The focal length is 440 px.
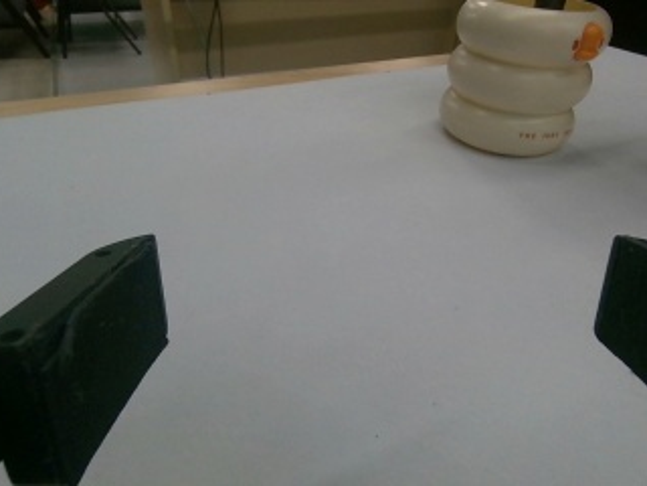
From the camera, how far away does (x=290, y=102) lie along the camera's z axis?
39.9 cm

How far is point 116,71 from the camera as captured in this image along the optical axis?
2551 mm

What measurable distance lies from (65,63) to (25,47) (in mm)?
515

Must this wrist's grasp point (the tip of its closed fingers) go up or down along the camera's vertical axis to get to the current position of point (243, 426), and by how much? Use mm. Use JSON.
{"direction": "down", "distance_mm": 63}

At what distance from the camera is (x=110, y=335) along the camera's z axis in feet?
0.23

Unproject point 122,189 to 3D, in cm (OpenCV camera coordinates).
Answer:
(-12.4, -3.3, 27.3)

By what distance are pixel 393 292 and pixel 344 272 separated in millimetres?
27

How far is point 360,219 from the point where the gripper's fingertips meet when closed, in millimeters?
148

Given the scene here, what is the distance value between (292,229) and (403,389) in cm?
11.3

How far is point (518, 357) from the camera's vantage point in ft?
0.60

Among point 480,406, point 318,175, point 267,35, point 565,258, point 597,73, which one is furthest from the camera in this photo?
point 267,35

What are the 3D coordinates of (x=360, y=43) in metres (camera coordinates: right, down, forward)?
(0.140, -0.747, 1.641)

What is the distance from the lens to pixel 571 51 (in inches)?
10.78

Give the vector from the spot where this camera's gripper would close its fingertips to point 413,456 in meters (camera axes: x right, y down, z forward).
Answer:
(0.018, 0.071, 0.038)

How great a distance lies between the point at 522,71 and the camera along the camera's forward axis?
11.43 inches

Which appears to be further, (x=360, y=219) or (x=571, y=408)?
(x=360, y=219)

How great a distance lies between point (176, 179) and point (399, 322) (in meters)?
0.17

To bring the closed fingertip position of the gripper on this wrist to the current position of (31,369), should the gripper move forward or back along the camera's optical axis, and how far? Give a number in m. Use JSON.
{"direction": "back", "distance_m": 0.055}

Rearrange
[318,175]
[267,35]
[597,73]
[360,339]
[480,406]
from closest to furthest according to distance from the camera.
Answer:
[480,406], [360,339], [318,175], [597,73], [267,35]

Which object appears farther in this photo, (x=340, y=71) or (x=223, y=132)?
(x=340, y=71)

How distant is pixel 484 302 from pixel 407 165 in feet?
0.45

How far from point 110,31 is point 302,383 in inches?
147.75

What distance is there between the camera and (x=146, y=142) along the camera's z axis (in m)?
0.32

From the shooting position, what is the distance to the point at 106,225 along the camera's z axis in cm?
24.3

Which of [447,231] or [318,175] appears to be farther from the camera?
[318,175]

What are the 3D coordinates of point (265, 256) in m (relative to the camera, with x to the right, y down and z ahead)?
(-0.030, 0.007, 0.228)

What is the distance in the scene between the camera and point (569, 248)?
24.5 centimetres
